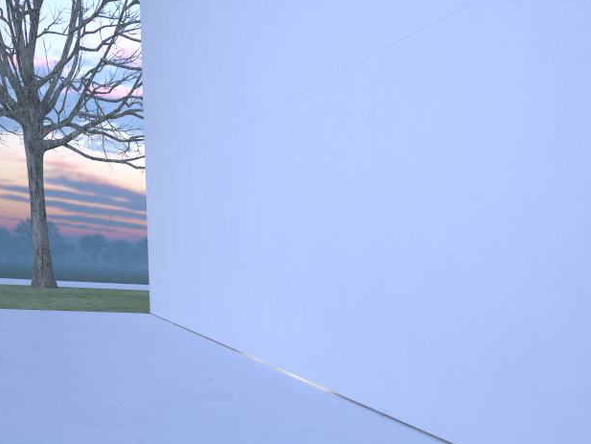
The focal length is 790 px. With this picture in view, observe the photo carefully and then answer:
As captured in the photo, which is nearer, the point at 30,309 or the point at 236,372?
the point at 236,372

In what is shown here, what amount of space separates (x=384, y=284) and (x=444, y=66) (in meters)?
0.81

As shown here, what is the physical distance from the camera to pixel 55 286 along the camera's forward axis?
14.6 meters

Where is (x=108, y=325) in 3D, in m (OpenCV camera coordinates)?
(-1.65, 0.88, 7.29)

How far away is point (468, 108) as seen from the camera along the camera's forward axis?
9.33ft

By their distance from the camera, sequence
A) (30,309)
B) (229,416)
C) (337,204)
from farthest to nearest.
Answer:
(30,309) > (337,204) > (229,416)

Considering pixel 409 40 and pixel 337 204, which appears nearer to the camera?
pixel 409 40

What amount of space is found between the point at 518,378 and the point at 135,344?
3.84m

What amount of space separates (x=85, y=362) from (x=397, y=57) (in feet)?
7.95

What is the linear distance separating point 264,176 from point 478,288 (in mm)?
2544

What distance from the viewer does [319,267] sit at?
13.5ft

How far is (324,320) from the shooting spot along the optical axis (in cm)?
400

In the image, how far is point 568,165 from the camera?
7.51ft

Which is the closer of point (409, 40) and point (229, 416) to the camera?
point (229, 416)

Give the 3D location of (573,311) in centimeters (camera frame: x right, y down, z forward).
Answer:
(75, 22, 217)

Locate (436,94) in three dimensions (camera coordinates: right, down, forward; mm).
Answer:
(493, -411, 3073)

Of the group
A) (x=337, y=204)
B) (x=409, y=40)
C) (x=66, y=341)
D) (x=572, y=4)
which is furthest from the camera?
(x=66, y=341)

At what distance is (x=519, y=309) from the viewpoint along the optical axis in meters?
2.42

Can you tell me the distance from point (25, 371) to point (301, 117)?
1.88 metres

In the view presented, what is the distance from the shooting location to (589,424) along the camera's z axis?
2031 millimetres

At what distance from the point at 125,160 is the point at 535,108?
1297 centimetres

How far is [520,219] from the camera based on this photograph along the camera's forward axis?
2.48 meters

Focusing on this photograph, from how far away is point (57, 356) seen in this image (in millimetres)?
4860
